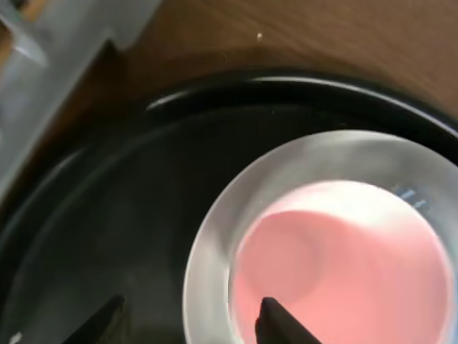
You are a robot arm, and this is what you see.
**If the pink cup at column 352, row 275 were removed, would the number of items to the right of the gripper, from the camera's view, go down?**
yes

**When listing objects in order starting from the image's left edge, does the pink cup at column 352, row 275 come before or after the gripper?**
after

